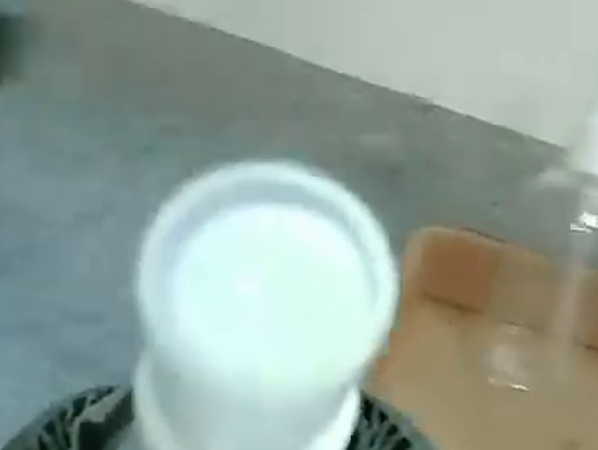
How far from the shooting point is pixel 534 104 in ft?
1.495

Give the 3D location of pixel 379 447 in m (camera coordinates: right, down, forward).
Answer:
(0.011, 0.032, 0.103)

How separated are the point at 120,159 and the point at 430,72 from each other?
20.8 cm

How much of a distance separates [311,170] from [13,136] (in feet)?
0.602

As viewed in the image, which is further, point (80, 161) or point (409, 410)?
point (80, 161)

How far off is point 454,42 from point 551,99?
0.224ft

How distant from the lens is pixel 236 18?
1.821 feet

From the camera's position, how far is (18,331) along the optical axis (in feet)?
1.044

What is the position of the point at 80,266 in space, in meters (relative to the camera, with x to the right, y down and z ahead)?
(-0.108, 0.020, 0.353)

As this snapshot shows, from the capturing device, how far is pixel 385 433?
106 millimetres

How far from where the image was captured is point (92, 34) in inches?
21.79

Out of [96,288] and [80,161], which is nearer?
[96,288]

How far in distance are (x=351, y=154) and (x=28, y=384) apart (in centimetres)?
23.0

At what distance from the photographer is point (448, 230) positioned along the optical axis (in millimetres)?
324

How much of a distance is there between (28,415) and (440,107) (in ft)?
1.064

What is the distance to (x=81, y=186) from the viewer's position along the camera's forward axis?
403mm

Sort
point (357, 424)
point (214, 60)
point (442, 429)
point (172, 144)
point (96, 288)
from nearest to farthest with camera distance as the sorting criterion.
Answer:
point (357, 424)
point (442, 429)
point (96, 288)
point (172, 144)
point (214, 60)

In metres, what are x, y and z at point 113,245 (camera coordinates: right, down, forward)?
(-0.094, 0.010, 0.366)

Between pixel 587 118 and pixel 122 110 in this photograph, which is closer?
pixel 587 118

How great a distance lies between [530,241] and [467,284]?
4.0 cm

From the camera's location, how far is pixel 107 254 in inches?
14.20

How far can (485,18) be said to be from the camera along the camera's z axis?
17.69 inches

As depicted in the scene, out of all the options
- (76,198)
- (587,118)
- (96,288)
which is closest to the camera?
(587,118)
